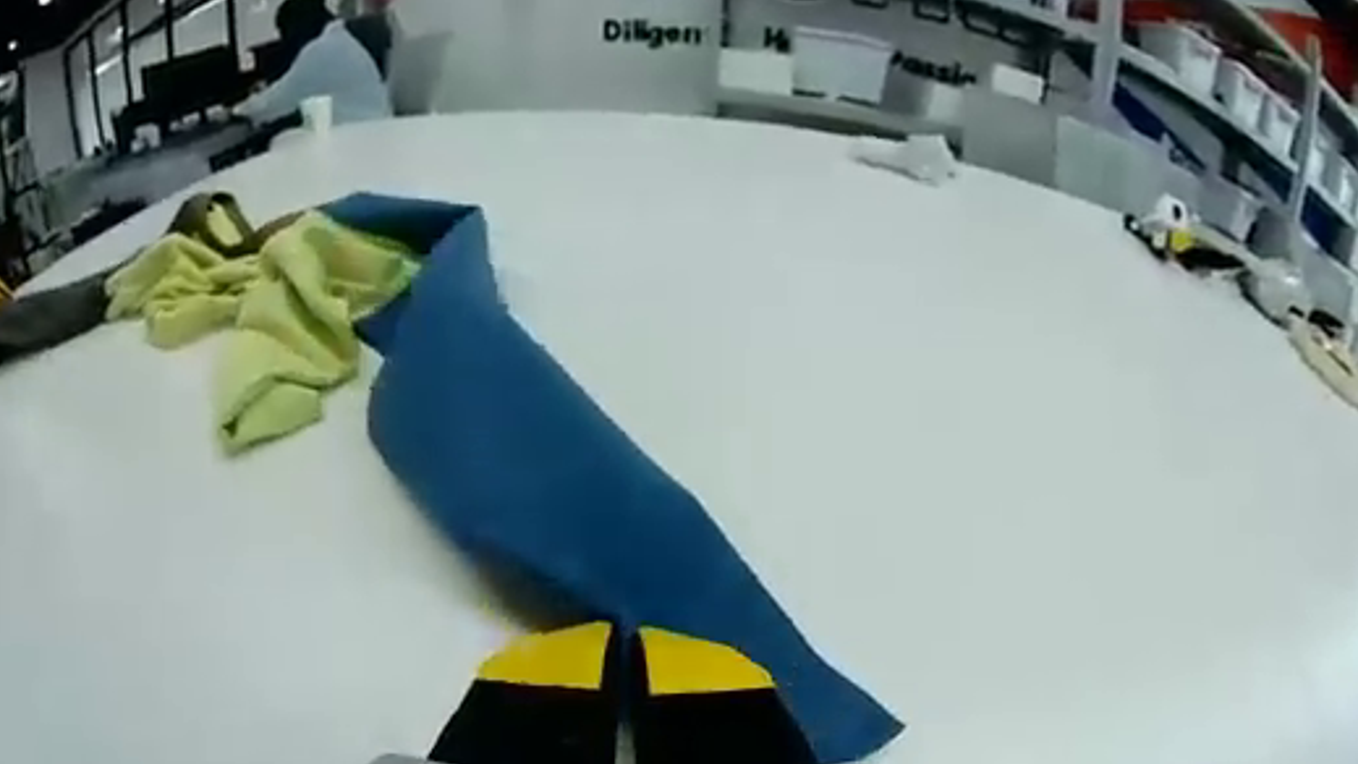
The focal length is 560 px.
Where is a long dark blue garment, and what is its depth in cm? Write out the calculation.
Pixel: (498, 446)
Edges: (490, 568), (636, 448)
Size in the image = √((636 - 490)² + (568 - 448)²) = 189 px
Real size ≈ 5.3 cm
Distance = focal length × real size / size in the image = 560 × 5.3 / 189 = 15.7 cm
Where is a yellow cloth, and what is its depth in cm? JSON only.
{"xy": [289, 302], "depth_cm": 24.7}
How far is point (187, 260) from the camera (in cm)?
28.7
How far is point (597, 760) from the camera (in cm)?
6.6
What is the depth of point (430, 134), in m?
0.781
